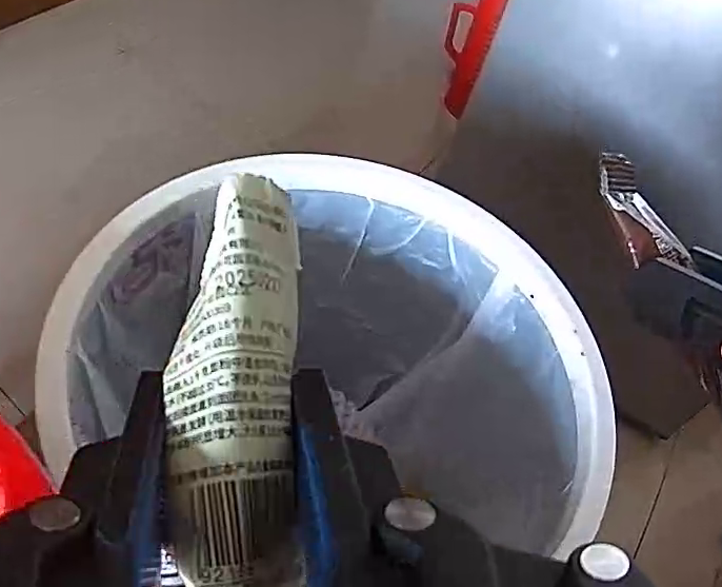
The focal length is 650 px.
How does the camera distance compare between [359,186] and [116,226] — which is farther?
[359,186]

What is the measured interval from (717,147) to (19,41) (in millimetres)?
1179

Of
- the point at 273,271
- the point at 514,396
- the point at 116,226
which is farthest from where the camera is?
the point at 514,396

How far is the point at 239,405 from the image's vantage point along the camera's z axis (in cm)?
10.0

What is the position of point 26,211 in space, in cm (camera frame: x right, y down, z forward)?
(-47.8, -11.3, 83.9)

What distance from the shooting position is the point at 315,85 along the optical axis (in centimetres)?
120.3

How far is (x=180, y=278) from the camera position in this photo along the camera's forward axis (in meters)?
0.319

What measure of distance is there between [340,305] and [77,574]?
317 mm

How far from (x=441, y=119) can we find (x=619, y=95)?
0.657 meters

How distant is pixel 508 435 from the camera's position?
0.324 m

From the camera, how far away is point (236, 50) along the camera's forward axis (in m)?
1.218

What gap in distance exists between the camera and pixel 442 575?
7.2 centimetres

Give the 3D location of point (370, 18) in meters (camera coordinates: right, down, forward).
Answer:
(0.041, -0.645, 1.445)

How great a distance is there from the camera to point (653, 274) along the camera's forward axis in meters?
0.162

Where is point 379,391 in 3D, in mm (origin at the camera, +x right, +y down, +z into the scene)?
(13, 62, 407)

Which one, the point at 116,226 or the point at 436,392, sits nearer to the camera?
the point at 116,226

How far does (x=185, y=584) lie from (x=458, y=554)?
47mm

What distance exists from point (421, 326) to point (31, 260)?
0.638m

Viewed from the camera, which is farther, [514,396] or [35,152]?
[35,152]

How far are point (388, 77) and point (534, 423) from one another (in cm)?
110.7

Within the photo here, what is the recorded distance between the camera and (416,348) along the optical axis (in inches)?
14.93

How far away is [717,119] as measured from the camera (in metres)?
0.564

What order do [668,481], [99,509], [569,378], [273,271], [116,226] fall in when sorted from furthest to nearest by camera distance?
1. [668,481]
2. [569,378]
3. [116,226]
4. [273,271]
5. [99,509]
